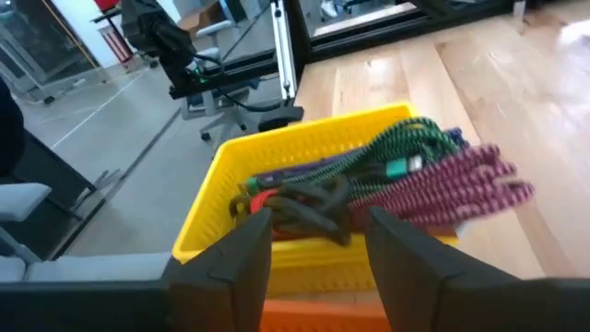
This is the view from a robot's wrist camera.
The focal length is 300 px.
<question>How far does the hand need to go straight ahead to be even with the yellow basket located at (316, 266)? (in centimeters) Answer in JSON.</question>
<answer>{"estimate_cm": 4}</answer>
